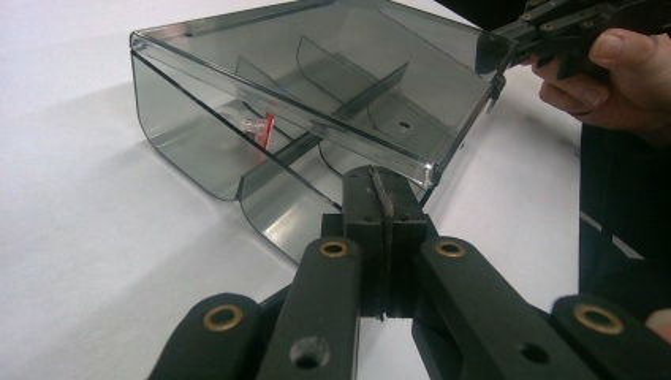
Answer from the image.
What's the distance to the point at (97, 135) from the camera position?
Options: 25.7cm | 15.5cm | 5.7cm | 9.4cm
15.5cm
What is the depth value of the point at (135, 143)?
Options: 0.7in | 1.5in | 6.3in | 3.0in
6.3in
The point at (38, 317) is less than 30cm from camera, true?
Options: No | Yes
Yes
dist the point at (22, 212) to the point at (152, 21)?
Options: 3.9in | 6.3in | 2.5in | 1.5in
6.3in
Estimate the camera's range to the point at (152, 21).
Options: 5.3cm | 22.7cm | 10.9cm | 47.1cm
22.7cm
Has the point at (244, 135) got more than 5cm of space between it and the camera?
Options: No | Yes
Yes
